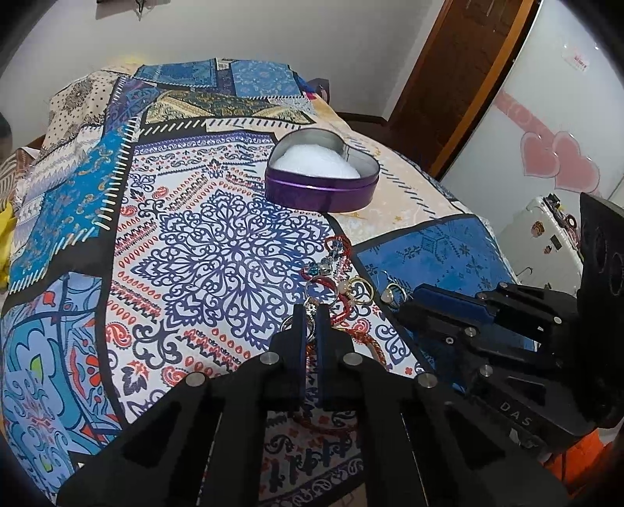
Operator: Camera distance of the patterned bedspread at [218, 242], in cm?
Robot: 16.1 centimetres
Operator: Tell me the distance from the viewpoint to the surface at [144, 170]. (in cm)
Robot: 18.2 centimetres
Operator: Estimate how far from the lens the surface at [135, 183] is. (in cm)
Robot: 16.5 centimetres
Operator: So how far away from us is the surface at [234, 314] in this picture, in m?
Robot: 0.129 metres
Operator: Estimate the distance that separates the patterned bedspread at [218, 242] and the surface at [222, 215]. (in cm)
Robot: 2.7 centimetres
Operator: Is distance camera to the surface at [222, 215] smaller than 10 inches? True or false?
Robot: True
